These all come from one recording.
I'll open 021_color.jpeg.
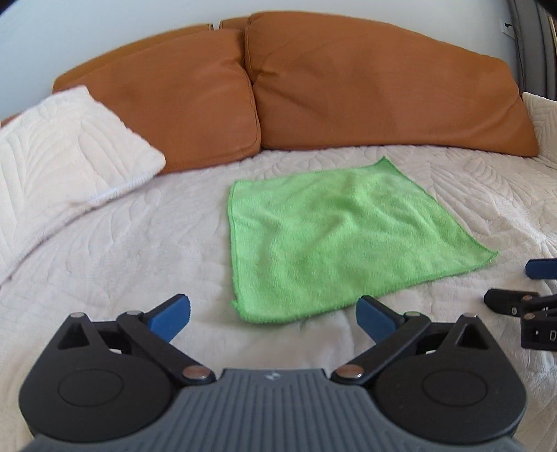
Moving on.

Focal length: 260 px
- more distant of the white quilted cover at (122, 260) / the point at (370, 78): the point at (370, 78)
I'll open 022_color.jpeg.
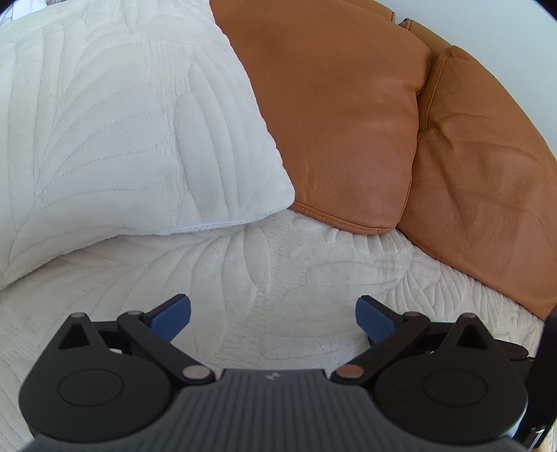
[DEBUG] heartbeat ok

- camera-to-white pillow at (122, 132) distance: 0.155m
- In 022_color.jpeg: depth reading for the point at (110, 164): 0.154m
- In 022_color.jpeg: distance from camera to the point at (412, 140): 0.354m
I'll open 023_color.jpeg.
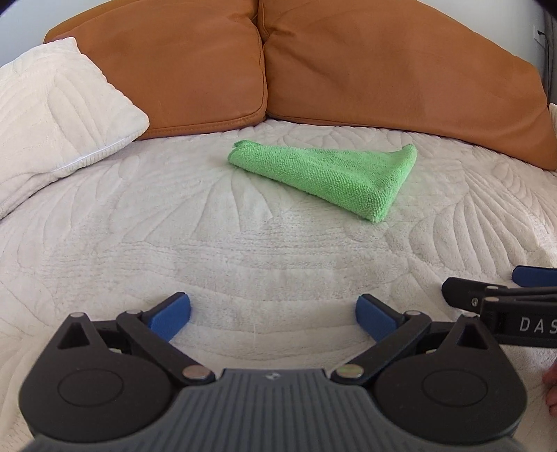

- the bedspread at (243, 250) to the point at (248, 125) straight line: 0.275m
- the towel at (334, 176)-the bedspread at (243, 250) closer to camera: the bedspread
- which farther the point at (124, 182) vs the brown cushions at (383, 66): the brown cushions at (383, 66)
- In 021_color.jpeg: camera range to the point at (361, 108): 0.479m
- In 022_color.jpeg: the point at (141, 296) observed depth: 0.185m
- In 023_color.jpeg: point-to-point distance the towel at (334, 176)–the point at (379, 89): 0.303m
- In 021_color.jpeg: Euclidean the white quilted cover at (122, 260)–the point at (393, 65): 0.661m
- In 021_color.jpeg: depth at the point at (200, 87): 0.459m
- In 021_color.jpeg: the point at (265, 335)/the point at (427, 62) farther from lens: the point at (427, 62)
